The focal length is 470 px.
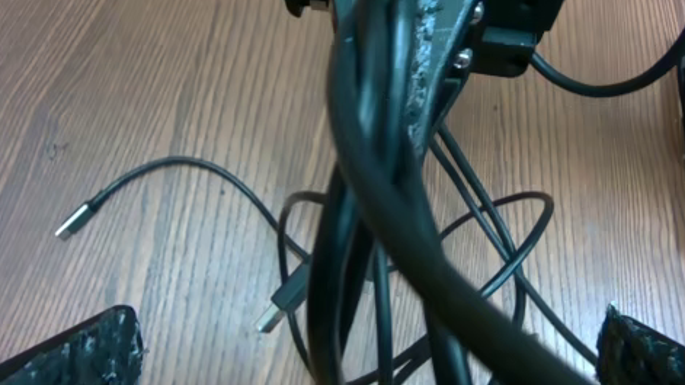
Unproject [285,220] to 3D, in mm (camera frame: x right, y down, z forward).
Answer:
(-45, 22, 386)

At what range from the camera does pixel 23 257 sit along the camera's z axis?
356 millimetres

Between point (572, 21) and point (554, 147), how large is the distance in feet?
0.54

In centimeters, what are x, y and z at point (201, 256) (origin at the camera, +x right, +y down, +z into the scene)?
(-10.6, 4.8, 37.0)

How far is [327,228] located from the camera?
0.08m

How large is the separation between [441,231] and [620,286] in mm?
167

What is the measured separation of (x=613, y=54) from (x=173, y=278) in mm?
484

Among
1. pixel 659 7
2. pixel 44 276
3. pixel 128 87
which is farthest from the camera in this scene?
pixel 659 7

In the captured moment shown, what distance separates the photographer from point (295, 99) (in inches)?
16.61

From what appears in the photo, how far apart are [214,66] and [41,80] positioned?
13.8 cm

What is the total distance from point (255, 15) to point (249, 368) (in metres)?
0.31

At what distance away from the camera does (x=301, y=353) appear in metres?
0.35

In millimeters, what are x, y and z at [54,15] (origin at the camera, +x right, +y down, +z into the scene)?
(-251, -156, 421)

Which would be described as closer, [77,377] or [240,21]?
[77,377]

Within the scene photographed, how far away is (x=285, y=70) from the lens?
0.43 meters

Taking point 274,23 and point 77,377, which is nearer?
point 77,377

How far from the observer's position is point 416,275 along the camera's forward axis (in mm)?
66

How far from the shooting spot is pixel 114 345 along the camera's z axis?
0.293 feet

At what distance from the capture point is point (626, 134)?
0.45m

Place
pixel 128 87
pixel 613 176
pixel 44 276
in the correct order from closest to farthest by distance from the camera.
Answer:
pixel 44 276, pixel 128 87, pixel 613 176

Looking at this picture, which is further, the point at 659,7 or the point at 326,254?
the point at 659,7

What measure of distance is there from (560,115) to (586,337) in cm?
20.9

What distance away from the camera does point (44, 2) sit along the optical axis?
0.42 meters
